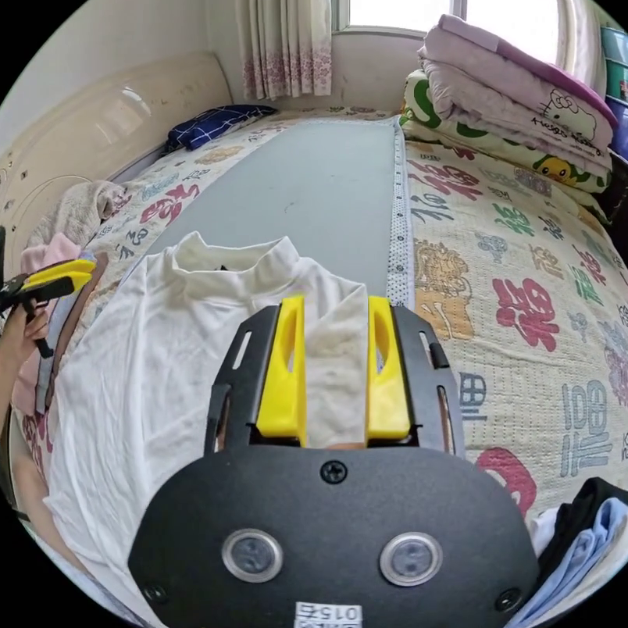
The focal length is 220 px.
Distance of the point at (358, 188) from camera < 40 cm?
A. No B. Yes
A
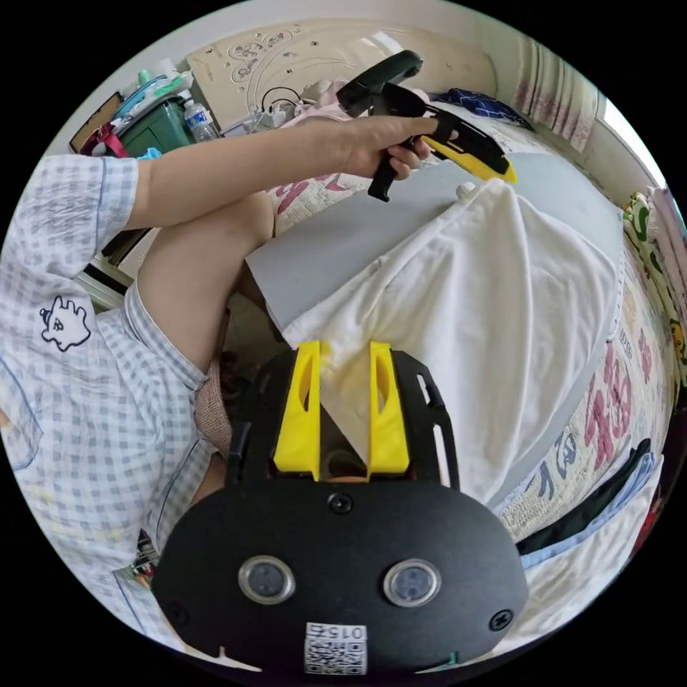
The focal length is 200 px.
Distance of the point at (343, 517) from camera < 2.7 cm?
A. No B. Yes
A
